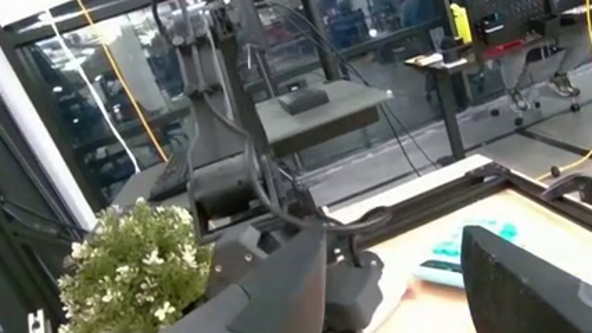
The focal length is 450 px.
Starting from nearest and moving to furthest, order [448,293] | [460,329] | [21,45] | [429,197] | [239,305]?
1. [239,305]
2. [460,329]
3. [448,293]
4. [429,197]
5. [21,45]

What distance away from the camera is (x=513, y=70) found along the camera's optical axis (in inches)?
123.44

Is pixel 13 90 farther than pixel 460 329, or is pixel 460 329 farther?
pixel 13 90

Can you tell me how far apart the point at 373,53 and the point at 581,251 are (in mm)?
3259

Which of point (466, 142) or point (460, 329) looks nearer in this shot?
point (460, 329)

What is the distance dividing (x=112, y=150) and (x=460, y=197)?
3321mm

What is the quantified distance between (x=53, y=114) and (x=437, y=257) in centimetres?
350.2

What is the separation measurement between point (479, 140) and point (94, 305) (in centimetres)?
310.6

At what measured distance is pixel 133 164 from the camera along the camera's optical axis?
11.891ft

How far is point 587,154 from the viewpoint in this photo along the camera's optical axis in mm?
2397

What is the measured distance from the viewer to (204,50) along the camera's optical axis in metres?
0.456

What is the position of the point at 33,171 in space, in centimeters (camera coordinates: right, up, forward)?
(-170.7, -3.2, 318.6)

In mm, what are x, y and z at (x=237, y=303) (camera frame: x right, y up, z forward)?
(-8, -20, 68)

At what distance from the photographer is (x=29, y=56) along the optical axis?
3.400 metres

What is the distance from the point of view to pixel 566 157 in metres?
2.477

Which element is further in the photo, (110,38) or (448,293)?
(110,38)

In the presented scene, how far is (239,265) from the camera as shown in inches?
13.31

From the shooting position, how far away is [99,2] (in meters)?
3.332

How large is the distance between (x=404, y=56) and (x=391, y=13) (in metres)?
0.355

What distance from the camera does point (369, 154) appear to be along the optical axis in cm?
368.7

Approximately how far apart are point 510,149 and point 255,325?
3.166 meters

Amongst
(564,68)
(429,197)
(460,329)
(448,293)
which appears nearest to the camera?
(460,329)

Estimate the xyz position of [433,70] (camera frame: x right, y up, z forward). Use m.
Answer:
(0.768, 0.538, 2.418)
